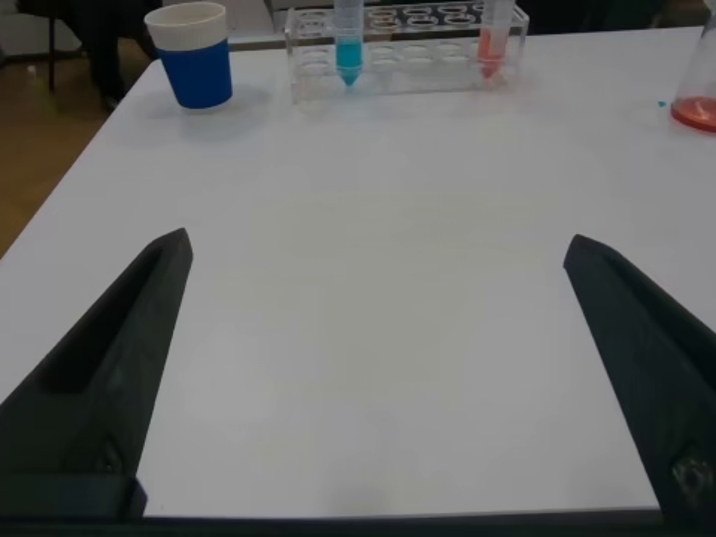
point <539, 120> observed depth - 47cm.
farther from camera (point <433, 258> vs point <251, 367>) - Point <433, 258>.
proximity winner point <294, 91> vs point <439, 437> - Point <439, 437>.
estimated 3D distance, point <251, 367> to point <221, 273> - 8cm.
point <221, 273> depth - 32cm.
